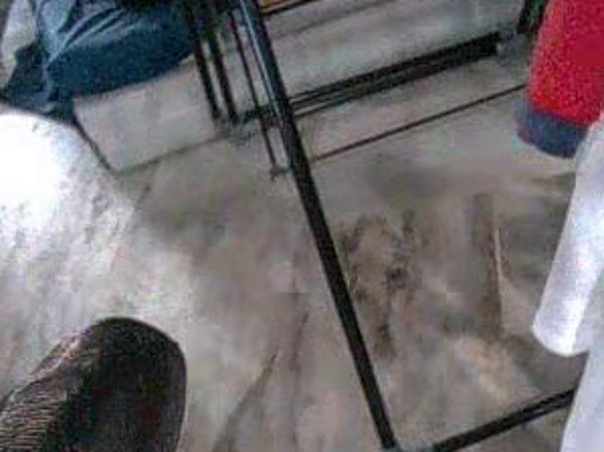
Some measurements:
I'd like to know the distance between pixel (67, 172) and pixel (9, 247). Give it in cm. Roughly is fine.
Answer: approx. 17 cm
Depth estimate for pixel (398, 450), please. Give it in cm. Roughly is fine.
Answer: approx. 82 cm
Pixel (9, 247) is further than pixel (219, 348) by how much (cm)? Roughly is fine.
Answer: approx. 23 cm
